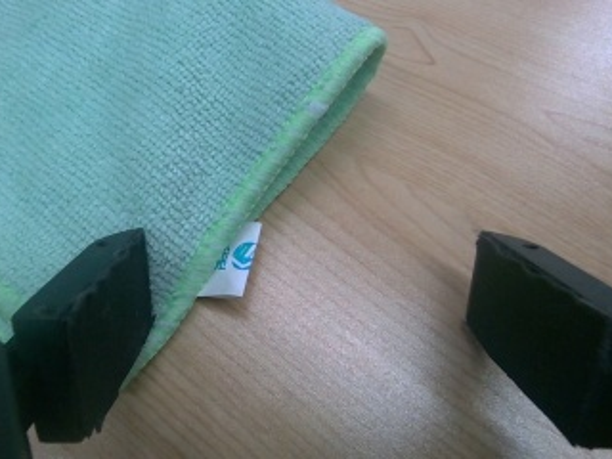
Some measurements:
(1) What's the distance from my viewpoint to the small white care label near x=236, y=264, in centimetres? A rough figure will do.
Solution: 10 cm
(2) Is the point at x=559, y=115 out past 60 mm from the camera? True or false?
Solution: true
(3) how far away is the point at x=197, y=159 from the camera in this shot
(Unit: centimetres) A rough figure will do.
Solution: 9 cm
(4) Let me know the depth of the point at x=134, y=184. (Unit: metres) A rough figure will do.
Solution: 0.09 m
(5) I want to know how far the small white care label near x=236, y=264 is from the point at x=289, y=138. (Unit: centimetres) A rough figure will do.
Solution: 3 cm
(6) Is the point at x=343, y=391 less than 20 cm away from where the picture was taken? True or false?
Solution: true
